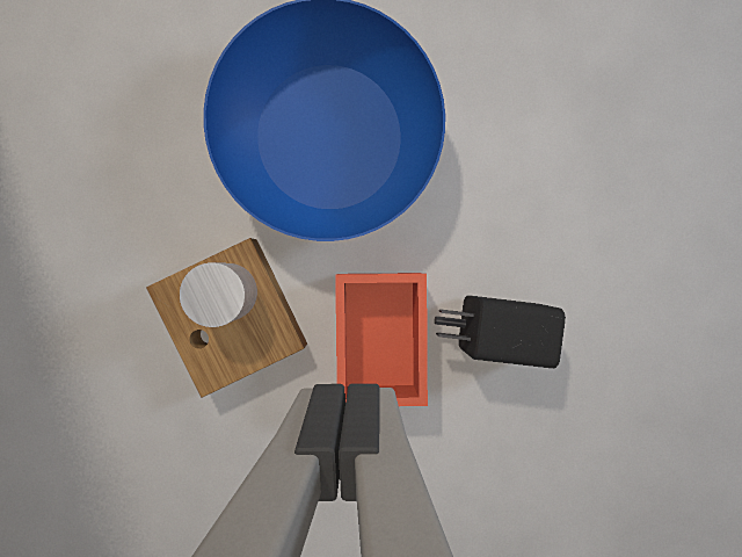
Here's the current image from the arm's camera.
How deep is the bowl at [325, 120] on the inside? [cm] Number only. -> 2.8
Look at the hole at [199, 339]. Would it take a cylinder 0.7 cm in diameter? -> Yes
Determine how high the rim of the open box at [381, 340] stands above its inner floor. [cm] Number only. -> 2.3
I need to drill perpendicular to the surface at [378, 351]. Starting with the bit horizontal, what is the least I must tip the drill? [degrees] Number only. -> 90
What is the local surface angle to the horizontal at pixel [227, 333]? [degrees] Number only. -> 0
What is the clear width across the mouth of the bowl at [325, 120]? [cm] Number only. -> 11.8
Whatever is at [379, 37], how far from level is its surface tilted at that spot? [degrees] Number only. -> 59
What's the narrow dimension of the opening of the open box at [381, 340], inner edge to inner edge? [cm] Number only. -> 3.9
